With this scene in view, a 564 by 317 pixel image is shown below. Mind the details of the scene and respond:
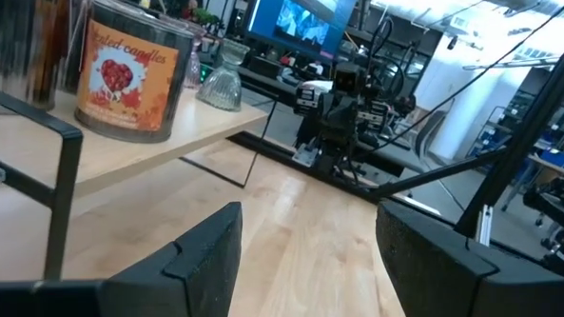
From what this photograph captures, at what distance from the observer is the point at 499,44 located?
13.073 ft

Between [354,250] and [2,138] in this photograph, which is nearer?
[2,138]

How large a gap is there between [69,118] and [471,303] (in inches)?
10.75

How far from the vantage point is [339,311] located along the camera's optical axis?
0.37 metres

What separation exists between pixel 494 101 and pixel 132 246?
4695mm

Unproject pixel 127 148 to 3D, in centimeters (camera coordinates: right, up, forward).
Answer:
(-11.5, 0.8, 22.7)

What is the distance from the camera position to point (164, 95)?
0.781ft

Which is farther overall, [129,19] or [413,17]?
[413,17]

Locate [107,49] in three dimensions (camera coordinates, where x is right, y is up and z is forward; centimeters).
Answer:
(-12.2, 7.6, 21.2)

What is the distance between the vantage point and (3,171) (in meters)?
0.16

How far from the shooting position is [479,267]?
61mm

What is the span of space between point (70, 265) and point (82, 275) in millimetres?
17

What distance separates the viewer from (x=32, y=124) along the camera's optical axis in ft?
0.68

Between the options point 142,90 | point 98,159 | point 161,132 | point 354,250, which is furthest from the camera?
point 354,250

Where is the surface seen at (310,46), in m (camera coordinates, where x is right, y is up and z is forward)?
(0.127, 0.502, 1.376)

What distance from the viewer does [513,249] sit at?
2.423 ft

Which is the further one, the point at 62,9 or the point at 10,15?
the point at 62,9

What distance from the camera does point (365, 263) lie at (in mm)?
490

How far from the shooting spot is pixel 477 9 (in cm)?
391.2

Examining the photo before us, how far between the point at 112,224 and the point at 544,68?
4.91 m

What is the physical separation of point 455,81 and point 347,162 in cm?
401.8

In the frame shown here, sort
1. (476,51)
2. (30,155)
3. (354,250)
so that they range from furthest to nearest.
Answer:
(476,51)
(354,250)
(30,155)

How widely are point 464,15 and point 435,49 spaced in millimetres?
503
